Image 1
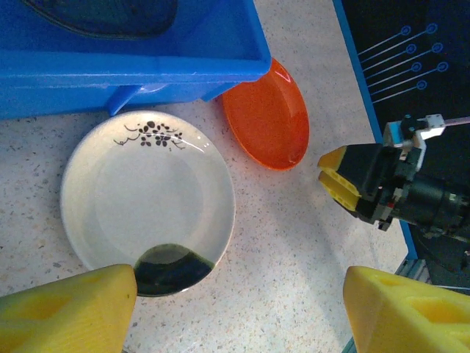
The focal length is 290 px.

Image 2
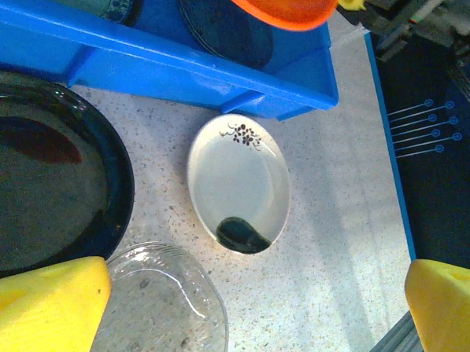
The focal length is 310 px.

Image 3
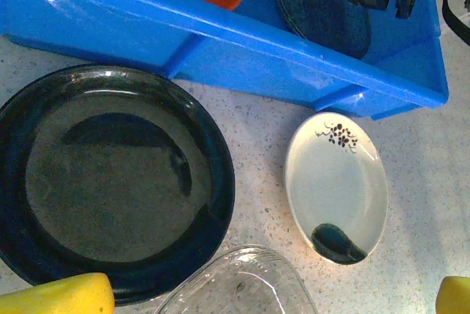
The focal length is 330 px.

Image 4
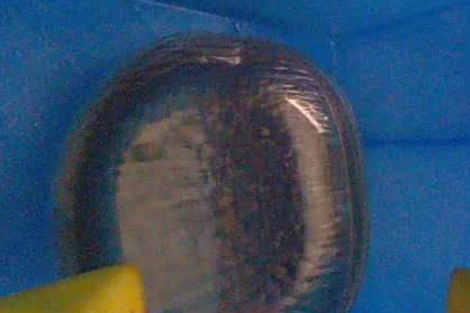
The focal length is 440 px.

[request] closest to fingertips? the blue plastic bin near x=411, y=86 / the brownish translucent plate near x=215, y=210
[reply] the brownish translucent plate
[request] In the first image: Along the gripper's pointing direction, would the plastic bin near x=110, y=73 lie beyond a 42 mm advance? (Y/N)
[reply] Y
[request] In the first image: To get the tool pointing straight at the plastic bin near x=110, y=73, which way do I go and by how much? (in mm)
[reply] left: 65 mm / up: 54 mm
